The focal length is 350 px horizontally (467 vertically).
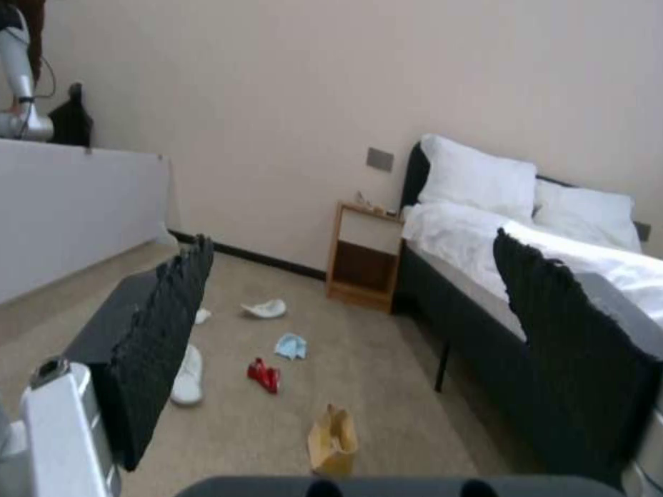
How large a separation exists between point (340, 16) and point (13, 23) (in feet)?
5.329

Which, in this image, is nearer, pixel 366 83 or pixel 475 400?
pixel 475 400

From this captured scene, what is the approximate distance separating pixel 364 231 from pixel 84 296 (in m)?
1.387

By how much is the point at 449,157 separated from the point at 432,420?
1.342 meters

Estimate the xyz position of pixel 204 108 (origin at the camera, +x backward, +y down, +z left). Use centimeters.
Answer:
(-223.2, -68.1, 81.7)

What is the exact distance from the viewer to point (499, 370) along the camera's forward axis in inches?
43.50

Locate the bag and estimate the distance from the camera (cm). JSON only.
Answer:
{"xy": [332, 440], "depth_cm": 95.0}

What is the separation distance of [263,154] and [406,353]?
1.325 m

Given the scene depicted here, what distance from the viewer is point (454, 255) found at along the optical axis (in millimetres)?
1368

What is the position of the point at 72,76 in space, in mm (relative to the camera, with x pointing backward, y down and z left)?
(-2166, -814, 1634)

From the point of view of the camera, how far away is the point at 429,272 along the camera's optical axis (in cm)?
176.9

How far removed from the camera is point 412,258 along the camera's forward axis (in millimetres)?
2065

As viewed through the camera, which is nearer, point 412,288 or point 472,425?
point 472,425

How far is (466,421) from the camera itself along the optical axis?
1.266 meters

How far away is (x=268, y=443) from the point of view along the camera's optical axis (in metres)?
0.921

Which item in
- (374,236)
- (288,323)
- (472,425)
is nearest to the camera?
(472,425)

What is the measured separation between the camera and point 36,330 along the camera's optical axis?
106.1cm

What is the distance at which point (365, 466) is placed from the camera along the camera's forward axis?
94.4cm
